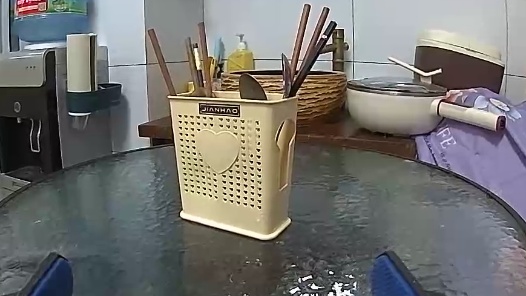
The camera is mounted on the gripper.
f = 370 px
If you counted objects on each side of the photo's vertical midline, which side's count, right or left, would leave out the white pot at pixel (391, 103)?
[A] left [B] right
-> A
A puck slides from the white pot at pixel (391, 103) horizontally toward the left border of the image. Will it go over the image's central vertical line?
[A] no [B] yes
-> B
